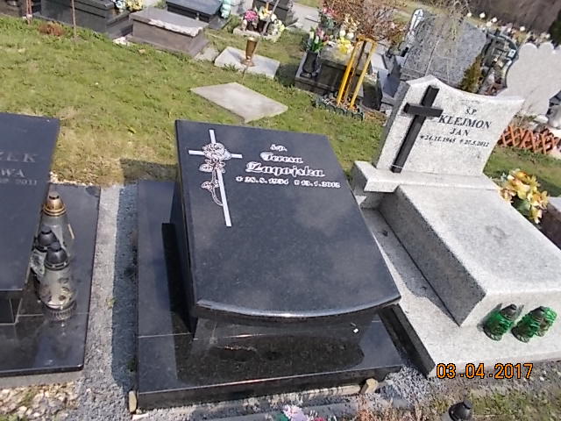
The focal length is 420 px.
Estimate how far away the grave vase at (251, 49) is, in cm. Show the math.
Opposite edges: (253, 36), (246, 66)
Real size ≈ 32.5 cm
Size in the image = √((253 - 246)² + (66 - 36)²) = 31 px
Distance from the camera = focal length · real size / size in the image = 420 · 32.5 / 31 = 440.3 cm
